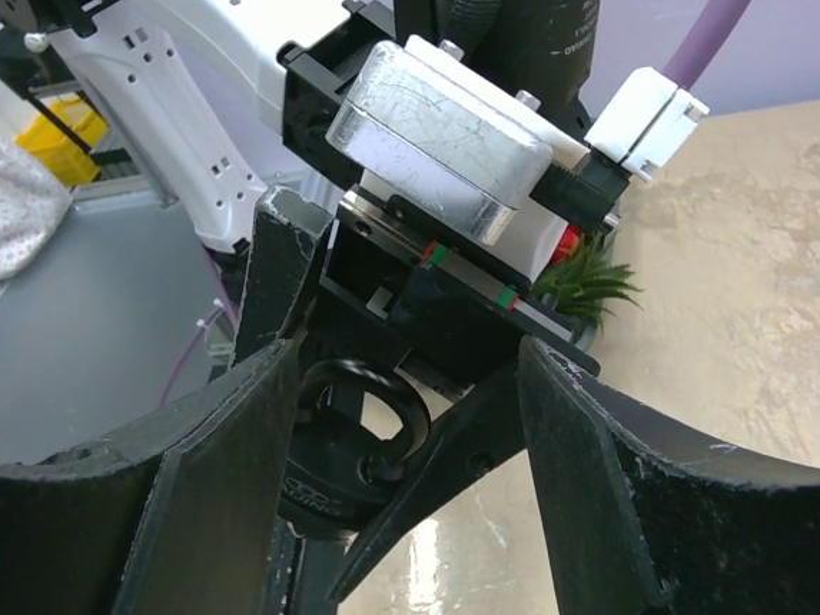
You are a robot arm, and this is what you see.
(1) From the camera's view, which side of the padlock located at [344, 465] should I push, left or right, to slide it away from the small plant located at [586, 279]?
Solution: right
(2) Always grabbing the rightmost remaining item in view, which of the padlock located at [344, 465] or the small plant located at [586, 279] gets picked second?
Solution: the padlock
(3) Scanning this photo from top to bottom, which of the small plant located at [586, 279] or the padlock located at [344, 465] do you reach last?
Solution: the padlock
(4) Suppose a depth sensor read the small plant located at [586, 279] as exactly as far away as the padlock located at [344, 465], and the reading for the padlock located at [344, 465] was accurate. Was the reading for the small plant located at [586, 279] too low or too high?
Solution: too low
